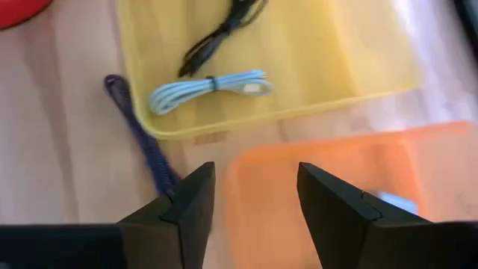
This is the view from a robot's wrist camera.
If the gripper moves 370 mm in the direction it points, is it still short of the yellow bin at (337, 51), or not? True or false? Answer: false
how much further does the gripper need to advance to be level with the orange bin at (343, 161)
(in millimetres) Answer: Around 144 mm forward.
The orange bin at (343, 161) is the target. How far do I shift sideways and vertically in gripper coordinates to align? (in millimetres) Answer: The in-plane displacement from the gripper axis to the orange bin at (343, 161) amounts to 106 mm to the right and 65 mm down.
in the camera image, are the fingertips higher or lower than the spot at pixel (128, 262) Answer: In the camera image, the fingertips appear higher than the spot at pixel (128, 262).
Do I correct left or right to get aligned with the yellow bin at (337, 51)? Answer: Right, as far as I can tell.
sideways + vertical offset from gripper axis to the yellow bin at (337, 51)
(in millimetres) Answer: Aligning the claw with the yellow bin at (337, 51) in the end effector's frame takes 109 mm to the right and 47 mm up.
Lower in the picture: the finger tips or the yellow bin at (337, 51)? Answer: The finger tips are lower in the picture.
